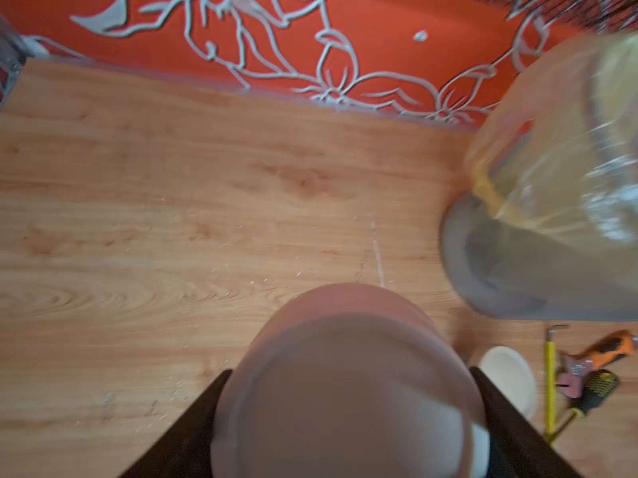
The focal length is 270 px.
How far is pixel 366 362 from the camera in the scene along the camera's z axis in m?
0.073

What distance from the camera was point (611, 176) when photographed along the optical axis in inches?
6.48

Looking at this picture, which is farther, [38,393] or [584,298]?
[38,393]

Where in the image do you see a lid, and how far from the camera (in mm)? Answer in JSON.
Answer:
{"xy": [347, 351], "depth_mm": 73}

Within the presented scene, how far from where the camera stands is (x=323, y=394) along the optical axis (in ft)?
0.246

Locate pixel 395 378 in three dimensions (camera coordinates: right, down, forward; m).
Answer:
(0.022, 0.036, 0.074)

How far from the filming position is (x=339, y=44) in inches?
15.62

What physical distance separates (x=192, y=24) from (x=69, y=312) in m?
0.383

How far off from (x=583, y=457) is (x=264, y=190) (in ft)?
2.006

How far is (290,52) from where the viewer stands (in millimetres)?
414

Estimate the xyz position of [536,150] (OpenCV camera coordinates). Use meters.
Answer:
(0.191, -0.073, 0.213)

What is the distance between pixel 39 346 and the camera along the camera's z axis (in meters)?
0.350

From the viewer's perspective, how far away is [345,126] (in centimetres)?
49.4

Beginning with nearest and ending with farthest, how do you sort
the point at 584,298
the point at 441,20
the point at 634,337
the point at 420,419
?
the point at 420,419
the point at 584,298
the point at 441,20
the point at 634,337

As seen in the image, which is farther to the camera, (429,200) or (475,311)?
(429,200)

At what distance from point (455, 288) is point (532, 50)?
385mm

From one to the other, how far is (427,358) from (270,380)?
43 mm

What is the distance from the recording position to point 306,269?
1.332 ft
